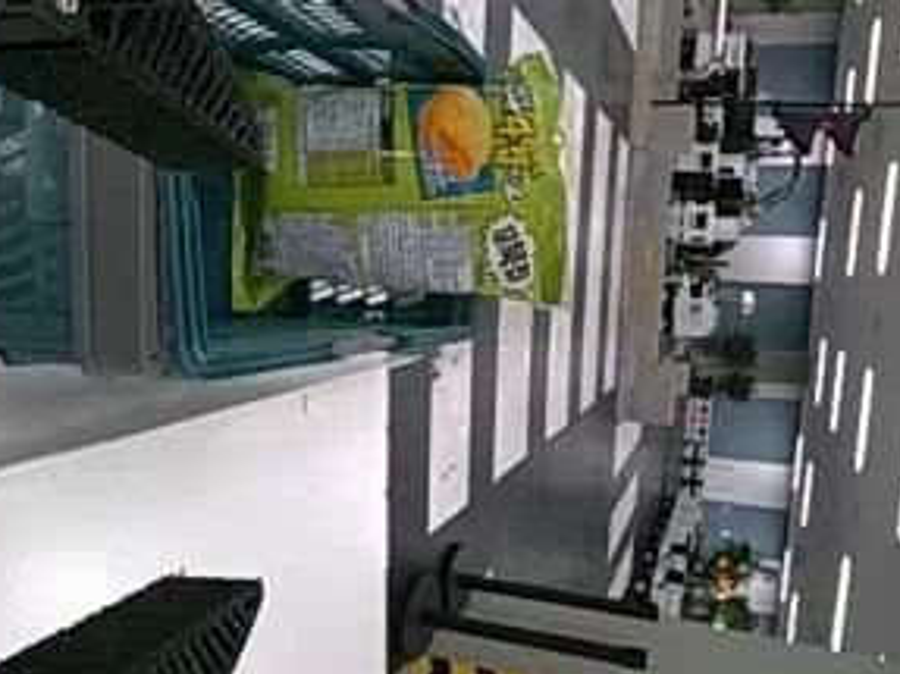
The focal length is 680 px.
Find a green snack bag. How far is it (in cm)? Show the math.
Pixel: (406, 195)
Edge pixels: (235, 184), (561, 181)
Span in pixels = √((561 - 235)² + (184 - 181)²) = 326 px
Actual span ≈ 22.5 cm
Depth = focal length · actual span / span in pixels = 680 · 22.5 / 326 = 46.9 cm
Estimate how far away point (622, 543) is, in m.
8.142
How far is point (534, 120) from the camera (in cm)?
43.8
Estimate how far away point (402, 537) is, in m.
2.493
